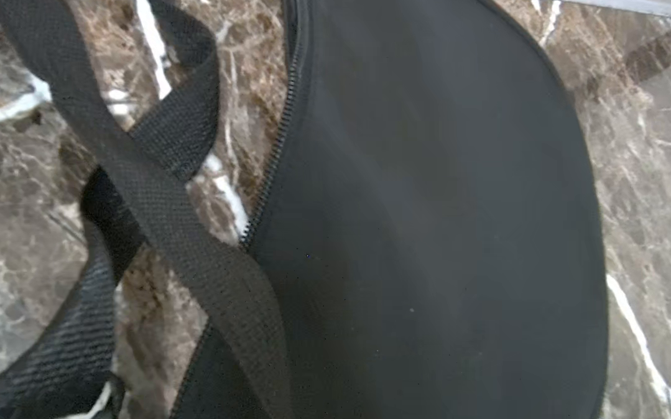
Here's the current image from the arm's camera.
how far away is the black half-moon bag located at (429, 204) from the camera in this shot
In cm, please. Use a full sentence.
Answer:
The black half-moon bag located at (429, 204) sits 17.1 cm from the camera.
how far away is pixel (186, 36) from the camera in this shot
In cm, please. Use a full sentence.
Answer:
Pixel (186, 36) sits 14.8 cm from the camera.
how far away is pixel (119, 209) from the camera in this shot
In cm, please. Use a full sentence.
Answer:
Pixel (119, 209) sits 11.8 cm from the camera.
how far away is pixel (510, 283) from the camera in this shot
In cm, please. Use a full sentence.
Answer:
Pixel (510, 283) sits 18.0 cm from the camera.
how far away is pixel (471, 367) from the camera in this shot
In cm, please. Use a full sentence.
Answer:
Pixel (471, 367) sits 15.8 cm from the camera.
